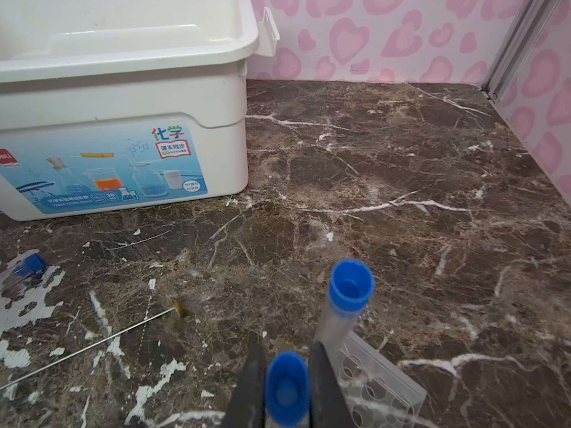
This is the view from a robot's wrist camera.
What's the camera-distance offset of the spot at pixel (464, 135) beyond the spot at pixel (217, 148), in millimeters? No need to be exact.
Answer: 141 millimetres farther.
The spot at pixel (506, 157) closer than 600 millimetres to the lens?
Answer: Yes
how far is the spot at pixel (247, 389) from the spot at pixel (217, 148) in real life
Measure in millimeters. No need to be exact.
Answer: My estimate is 238 millimetres.
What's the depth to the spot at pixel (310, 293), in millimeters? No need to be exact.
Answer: It's roughly 272 millimetres from the lens.
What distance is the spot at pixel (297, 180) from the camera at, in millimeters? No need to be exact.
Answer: Looks like 363 millimetres.
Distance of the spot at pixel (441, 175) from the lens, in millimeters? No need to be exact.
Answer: Roughly 369 millimetres from the viewpoint.
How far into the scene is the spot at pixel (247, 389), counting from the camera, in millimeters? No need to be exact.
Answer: That's 74 millimetres.
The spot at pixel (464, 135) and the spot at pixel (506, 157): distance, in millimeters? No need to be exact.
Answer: Straight line: 60 millimetres.
